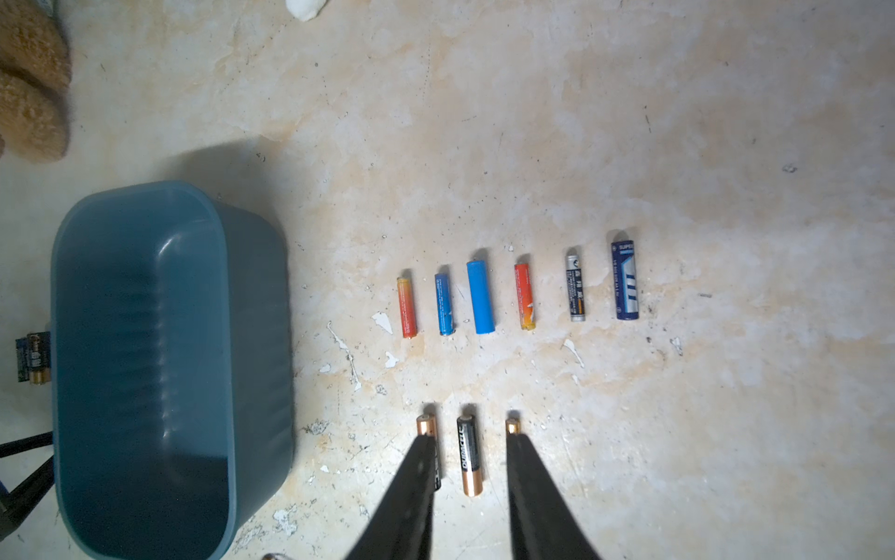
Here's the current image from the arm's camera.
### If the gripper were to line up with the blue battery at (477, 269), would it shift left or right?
right

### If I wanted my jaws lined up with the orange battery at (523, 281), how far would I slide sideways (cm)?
right 4.5

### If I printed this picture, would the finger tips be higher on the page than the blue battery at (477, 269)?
No

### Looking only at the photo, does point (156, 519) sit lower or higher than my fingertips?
Lower

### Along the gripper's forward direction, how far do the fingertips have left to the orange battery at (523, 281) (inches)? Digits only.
5.2

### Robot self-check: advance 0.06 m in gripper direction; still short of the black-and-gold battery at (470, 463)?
Yes

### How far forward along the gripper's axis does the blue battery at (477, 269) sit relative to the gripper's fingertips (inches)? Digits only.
5.4

